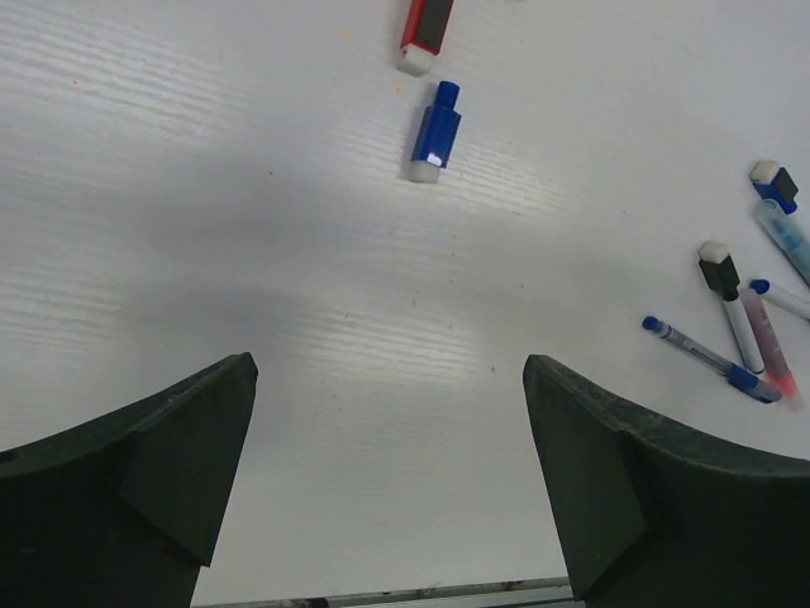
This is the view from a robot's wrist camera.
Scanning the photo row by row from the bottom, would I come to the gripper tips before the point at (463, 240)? Yes
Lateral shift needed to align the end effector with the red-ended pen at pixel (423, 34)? Right by 1.2 centimetres
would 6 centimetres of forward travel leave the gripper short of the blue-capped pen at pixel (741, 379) Yes
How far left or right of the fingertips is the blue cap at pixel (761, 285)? Right by 22.7 centimetres
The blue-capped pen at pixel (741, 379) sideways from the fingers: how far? Right by 22.3 centimetres
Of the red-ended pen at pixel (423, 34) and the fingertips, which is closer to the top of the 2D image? The red-ended pen at pixel (423, 34)
